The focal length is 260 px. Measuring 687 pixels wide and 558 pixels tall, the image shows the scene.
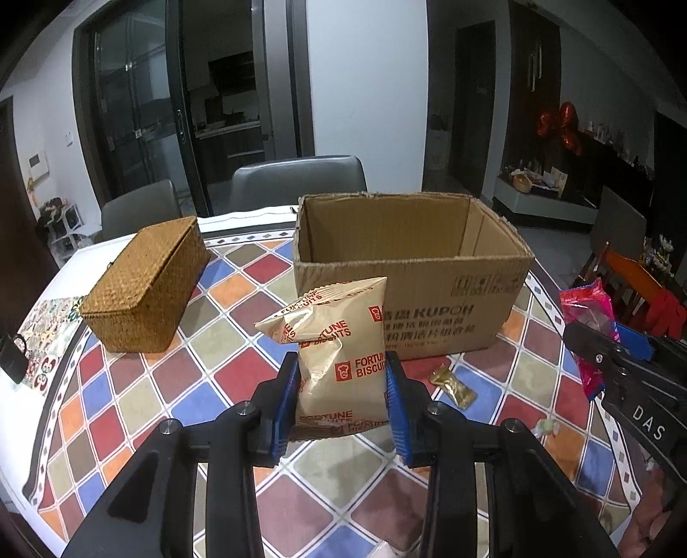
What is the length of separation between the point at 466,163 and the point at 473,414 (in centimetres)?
330.1

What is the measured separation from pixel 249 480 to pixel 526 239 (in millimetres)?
2565

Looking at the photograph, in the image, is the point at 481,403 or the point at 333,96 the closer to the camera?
the point at 481,403

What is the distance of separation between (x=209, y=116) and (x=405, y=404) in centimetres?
407.8

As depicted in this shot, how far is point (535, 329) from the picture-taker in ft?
1.068

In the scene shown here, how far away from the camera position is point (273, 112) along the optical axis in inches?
48.50

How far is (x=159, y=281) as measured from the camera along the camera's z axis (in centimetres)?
31.7

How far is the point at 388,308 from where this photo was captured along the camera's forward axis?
23.6cm

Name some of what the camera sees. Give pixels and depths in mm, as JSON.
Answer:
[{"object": "tabletop", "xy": [241, 374], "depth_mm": 301}, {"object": "cardboard box", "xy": [412, 262], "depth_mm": 202}]

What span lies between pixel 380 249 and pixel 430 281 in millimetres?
157

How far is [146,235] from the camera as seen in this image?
410 mm

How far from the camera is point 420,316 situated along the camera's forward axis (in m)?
0.246

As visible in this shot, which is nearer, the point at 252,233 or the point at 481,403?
the point at 481,403

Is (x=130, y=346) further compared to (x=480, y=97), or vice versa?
(x=480, y=97)

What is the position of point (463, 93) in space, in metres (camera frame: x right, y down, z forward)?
(1.520, -2.445, 2.302)

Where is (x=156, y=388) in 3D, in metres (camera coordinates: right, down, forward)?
(-0.250, 0.131, 0.277)

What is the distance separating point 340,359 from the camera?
9.4 centimetres

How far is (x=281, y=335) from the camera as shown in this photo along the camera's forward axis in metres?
0.110
